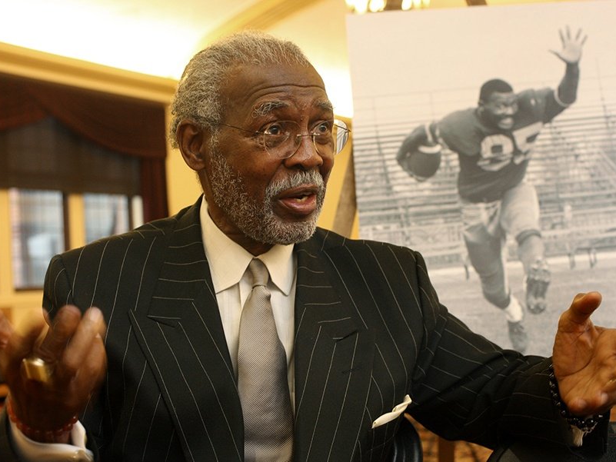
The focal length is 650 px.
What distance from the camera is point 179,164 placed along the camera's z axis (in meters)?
8.77

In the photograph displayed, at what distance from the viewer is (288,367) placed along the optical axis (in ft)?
4.51

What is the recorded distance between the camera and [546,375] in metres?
1.27

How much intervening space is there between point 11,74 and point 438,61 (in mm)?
6296

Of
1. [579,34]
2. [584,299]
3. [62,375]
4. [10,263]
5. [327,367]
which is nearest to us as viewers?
[62,375]

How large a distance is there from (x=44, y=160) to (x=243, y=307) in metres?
6.77

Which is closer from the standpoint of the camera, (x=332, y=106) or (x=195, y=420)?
(x=195, y=420)

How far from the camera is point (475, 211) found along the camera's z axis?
192 cm

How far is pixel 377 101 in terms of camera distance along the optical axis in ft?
6.45

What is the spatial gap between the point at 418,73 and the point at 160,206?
22.6 ft

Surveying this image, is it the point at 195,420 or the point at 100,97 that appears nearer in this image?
the point at 195,420

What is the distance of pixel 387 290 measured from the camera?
4.97 ft

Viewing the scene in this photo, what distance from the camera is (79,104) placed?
24.9 feet

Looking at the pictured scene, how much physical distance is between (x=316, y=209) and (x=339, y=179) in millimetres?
9652

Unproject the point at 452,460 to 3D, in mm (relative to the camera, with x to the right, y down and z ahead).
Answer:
(440, 697, 1979)

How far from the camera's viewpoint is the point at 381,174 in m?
1.94

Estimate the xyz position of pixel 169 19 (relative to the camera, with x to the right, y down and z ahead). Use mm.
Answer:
(-1560, -2383, 7299)

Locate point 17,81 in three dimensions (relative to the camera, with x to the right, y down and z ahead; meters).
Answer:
(-3.17, -1.63, 7.05)

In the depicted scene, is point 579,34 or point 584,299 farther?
point 579,34

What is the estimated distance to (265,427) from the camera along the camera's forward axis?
1.31 meters

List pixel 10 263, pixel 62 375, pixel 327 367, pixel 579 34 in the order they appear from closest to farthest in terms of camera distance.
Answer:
pixel 62 375
pixel 327 367
pixel 579 34
pixel 10 263

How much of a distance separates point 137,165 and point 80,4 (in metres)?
2.27

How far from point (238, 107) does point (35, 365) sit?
0.79 meters
